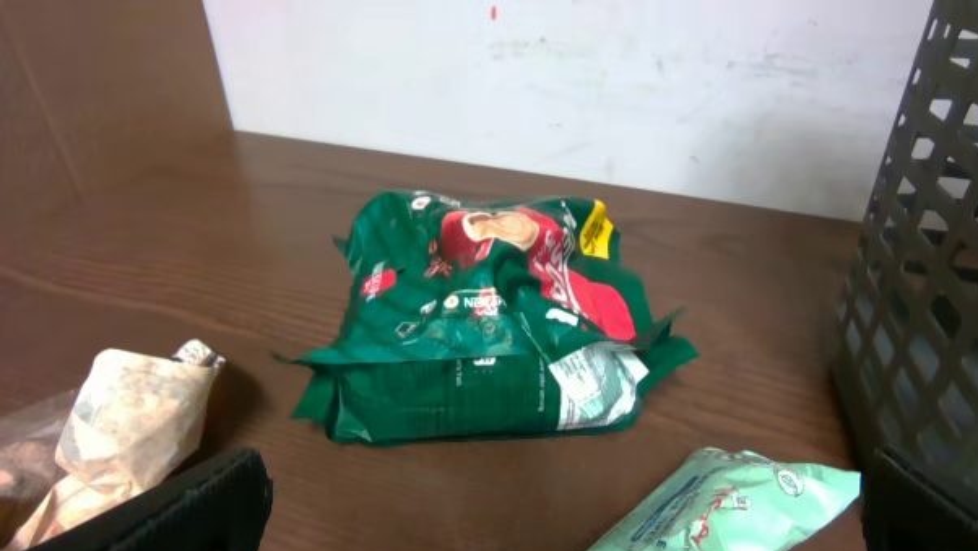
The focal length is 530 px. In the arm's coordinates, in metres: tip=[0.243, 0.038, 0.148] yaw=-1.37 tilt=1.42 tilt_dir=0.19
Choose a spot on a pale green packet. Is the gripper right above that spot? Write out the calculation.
Pale green packet: at (738, 506)
Spot straight below the gripper: below the picture
Error right in the picture: about 0.095 m
Error up in the picture: about 0.069 m
Picture right, in the arm's axes = (cos(yaw), sin(yaw)) = (cos(-1.37), sin(-1.37)) = (0.199, -0.980)
Picture up, in the arm's axes = (-sin(yaw), cos(yaw)) = (0.980, 0.199)
Move = error right * picture right + error up * picture up = 0.095 * (0.199, -0.980) + 0.069 * (0.980, 0.199) = (0.087, -0.079) m
New position = tip + move = (0.243, 0.038) + (0.087, -0.079) = (0.330, -0.041) m
Distance to move = sqrt(0.087^2 + (-0.079)^2) = 0.118 m
Lined up (within 0.02 m)? 0.118 >= 0.02, so no
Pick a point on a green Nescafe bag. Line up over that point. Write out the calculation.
Green Nescafe bag: at (504, 342)
Spot straight below the gripper: below the picture
Error right in the picture: about -0.005 m
Error up in the picture: about 0.153 m
Picture right, in the arm's axes = (cos(yaw), sin(yaw)) = (cos(-1.37), sin(-1.37)) = (0.199, -0.980)
Picture up, in the arm's axes = (-sin(yaw), cos(yaw)) = (0.980, 0.199)
Move = error right * picture right + error up * picture up = -0.005 * (0.199, -0.980) + 0.153 * (0.980, 0.199) = (0.149, 0.035) m
New position = tip + move = (0.243, 0.038) + (0.149, 0.035) = (0.392, 0.073) m
Distance to move = sqrt(0.149^2 + 0.035^2) = 0.153 m
Lined up to begin with (within 0.02 m)? 0.153 >= 0.02, so no
